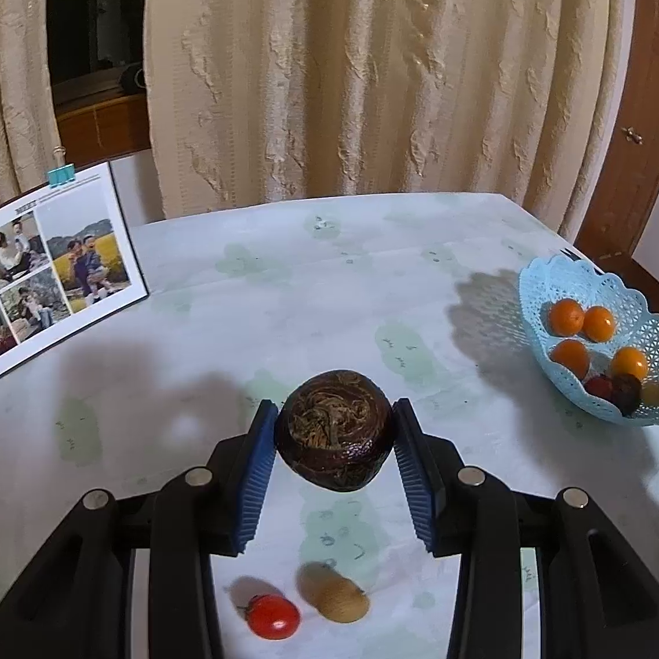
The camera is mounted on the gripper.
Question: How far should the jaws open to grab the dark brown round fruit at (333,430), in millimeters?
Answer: 37 mm

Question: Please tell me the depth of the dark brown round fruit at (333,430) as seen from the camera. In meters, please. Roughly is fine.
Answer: 0.10 m

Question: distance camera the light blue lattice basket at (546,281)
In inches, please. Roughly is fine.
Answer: 13 in

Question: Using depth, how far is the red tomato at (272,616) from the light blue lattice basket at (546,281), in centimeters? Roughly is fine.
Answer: 37 cm

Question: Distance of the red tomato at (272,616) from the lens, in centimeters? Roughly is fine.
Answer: 13 cm

